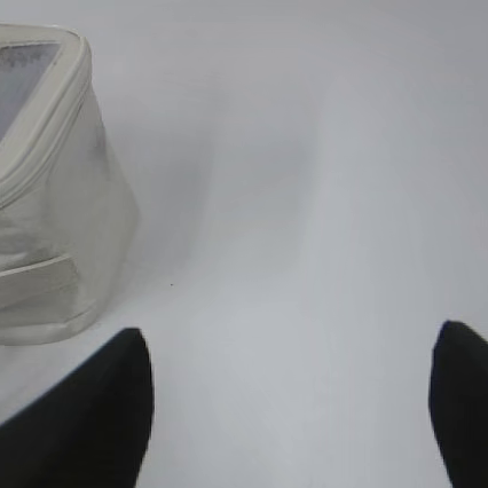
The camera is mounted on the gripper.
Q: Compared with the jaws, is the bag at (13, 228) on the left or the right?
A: In the photo, the bag at (13, 228) is found to the left of the gripper.
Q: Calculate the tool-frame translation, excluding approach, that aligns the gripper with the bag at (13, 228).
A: Aligning the claw with the bag at (13, 228) in the gripper frame takes 13.7 cm left and 3.2 cm down.
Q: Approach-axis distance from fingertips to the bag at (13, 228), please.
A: The forward offset of the bag at (13, 228) from the gripper's fingertips along the approach axis is 16.6 cm.
